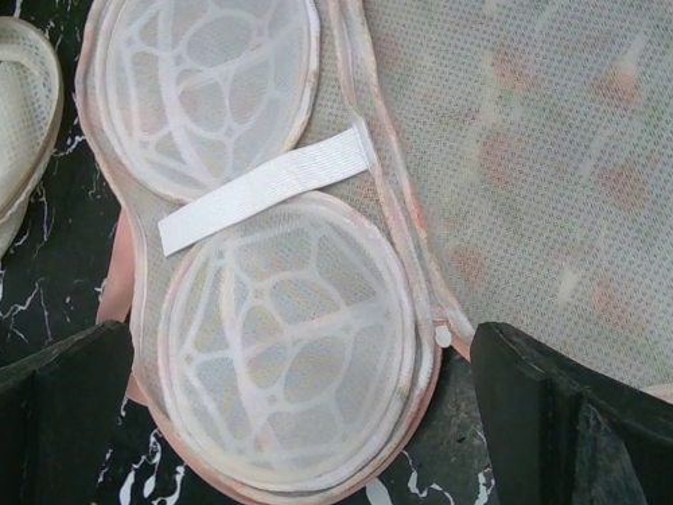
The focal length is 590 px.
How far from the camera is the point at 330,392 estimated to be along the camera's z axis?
0.947 feet

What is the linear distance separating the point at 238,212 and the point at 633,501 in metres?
0.258

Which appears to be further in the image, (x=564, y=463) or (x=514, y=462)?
(x=514, y=462)

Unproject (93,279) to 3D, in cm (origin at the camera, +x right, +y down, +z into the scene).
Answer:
(-15.8, 1.8, 37.8)

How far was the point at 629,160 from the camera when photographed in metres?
0.253

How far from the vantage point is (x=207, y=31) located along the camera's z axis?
1.109 ft

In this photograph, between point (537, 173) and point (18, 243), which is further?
point (18, 243)

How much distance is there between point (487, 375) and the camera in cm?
13.7

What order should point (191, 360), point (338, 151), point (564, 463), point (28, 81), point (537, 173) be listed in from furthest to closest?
point (28, 81) → point (191, 360) → point (338, 151) → point (537, 173) → point (564, 463)

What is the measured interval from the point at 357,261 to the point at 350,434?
0.266 ft

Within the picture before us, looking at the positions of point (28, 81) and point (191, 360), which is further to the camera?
point (28, 81)

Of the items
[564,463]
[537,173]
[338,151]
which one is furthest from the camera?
[338,151]

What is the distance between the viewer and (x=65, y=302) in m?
0.387

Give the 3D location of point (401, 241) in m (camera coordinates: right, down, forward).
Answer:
(0.030, -0.005, 0.274)

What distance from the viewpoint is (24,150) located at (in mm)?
376

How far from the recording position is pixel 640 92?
25.3 cm

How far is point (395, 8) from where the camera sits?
0.990 ft

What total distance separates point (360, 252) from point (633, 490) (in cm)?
21.1

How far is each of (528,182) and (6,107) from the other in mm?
331

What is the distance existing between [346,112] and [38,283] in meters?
0.254

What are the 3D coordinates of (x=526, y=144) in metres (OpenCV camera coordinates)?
(0.088, -0.050, 0.271)

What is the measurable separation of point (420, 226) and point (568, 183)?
69 mm

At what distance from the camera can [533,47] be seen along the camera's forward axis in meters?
0.272
